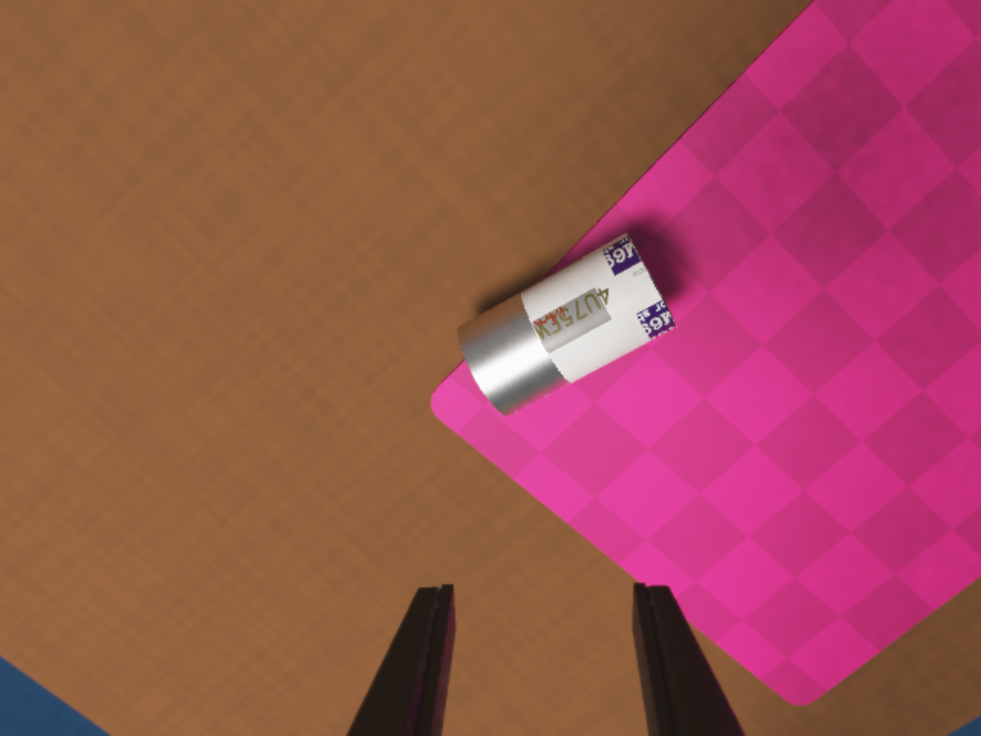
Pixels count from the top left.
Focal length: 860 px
Q1. what in-plane offset gets the end effector aligned with the spot at x=774, y=609 in the wrist cam view
Measure in inches. Round it.
A1. 4 in right, then 5 in down

Q2. In which direction and by how much should the end effector translate sideways to align with the spot at x=292, y=446 in inches? Round it.
A2. 3 in left

Q3. From the fingertips, how far forward (along the gripper axis) is the battery in inches? Round it.
A3. about 5 in

